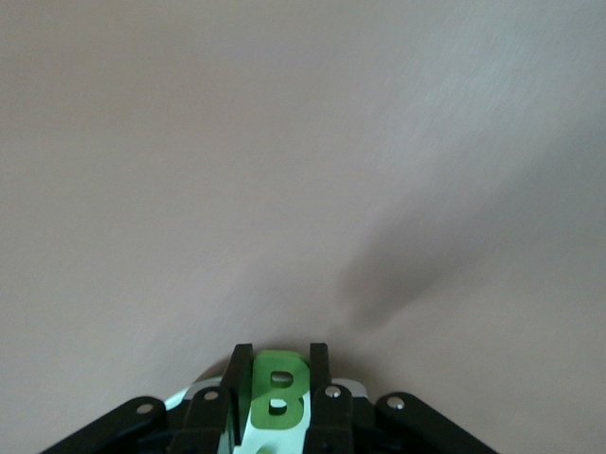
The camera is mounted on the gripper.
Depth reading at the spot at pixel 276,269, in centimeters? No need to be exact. 19 centimeters.
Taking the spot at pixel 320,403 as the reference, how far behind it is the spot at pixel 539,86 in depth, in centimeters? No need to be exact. 6 centimeters.
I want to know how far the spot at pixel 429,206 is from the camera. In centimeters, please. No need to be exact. 18 centimeters.
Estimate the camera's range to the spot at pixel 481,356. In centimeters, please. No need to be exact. 18 centimeters.
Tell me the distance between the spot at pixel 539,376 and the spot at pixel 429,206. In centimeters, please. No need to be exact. 10 centimeters.
